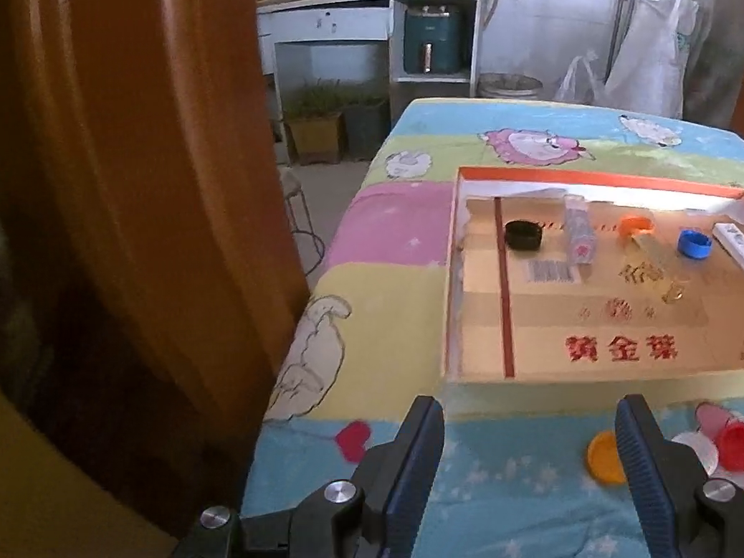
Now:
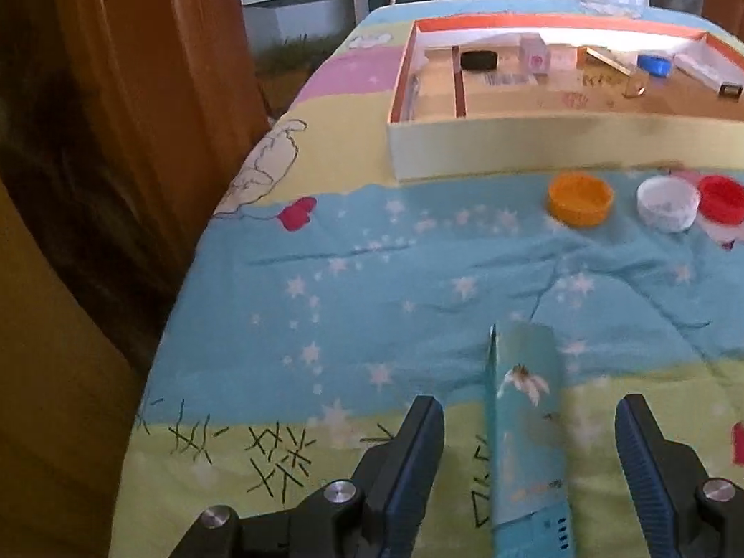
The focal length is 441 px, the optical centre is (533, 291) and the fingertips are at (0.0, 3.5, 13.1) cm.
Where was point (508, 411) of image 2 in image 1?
out of view
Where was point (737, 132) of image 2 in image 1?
out of view
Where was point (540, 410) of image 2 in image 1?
out of view
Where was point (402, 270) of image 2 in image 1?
[460, 528]
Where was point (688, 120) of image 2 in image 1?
[717, 373]
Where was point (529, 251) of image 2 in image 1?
[567, 515]
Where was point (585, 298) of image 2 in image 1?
out of view
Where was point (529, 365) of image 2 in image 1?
out of view
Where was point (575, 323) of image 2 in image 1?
out of view
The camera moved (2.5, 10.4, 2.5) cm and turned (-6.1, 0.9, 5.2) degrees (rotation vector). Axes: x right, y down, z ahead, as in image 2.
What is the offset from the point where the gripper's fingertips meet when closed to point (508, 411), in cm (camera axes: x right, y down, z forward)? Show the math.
In image 1: out of view, so can't triangulate
Depth by eye ≈ 12.7 cm
Right of the camera = (x − centre x) × depth / focal length = (508 − 533) × 12.7 / 441 = -0.7 cm
Down from the camera = (y − centre y) × depth / focal length = (411 − 291) × 12.7 / 441 = 3.5 cm
From the fingertips = (right, down, depth) − fingertips = (-0.7, 3.5, 12.7) − (0.0, 3.5, 13.1) = (-0.7, 0.0, -0.4) cm
Would closing now pinch that exact spot? yes
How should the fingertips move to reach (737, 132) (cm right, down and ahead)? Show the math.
In image 1: out of view, so can't triangulate
Depth by eye ≈ 22.6 cm
Right of the camera ≈ 12.0 cm
Down from the camera ≈ -9.3 cm
From the fingertips = (right, down, depth) − fingertips = (12.0, -9.3, 22.6) − (0.0, 3.5, 13.1) = (12.0, -12.8, 9.5) cm
Would closing now pinch that exact spot? no
